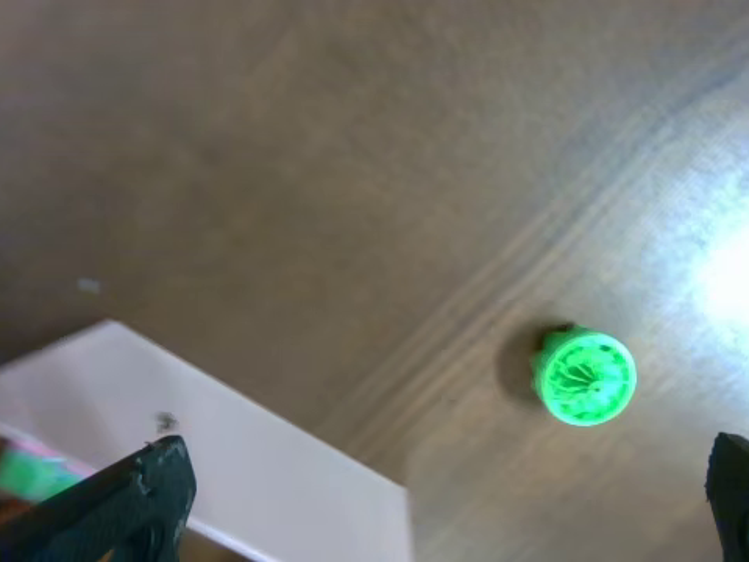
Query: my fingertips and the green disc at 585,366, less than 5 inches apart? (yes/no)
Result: No.
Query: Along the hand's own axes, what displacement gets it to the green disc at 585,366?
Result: 3.0 inches to the right, then 3.2 inches down, then 6.0 inches forward.
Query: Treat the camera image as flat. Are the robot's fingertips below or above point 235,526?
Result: Above.
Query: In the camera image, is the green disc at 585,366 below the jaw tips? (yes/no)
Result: No.
